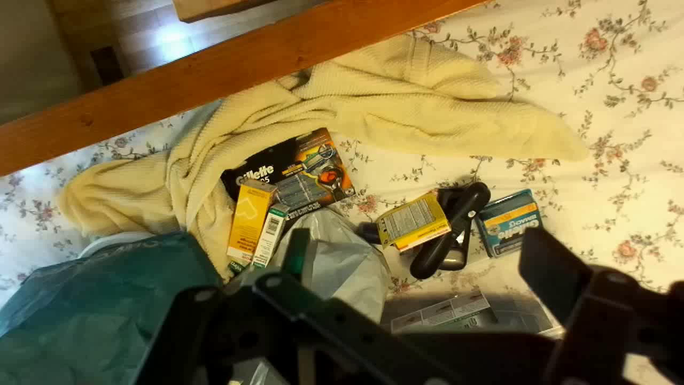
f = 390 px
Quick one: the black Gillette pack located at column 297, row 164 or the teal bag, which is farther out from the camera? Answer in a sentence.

Of the pair the teal bag and the black Gillette pack located at column 297, row 164, the one farther out is the black Gillette pack.

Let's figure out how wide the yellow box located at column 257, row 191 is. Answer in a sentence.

The physical width of the yellow box located at column 257, row 191 comes out to 0.049 m.

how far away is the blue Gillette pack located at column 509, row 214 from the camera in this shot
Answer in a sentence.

Judging by eye, the blue Gillette pack located at column 509, row 214 is 0.635 m from the camera.

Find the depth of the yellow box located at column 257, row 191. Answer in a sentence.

From where the picture was taken, the yellow box located at column 257, row 191 is about 0.620 m away.

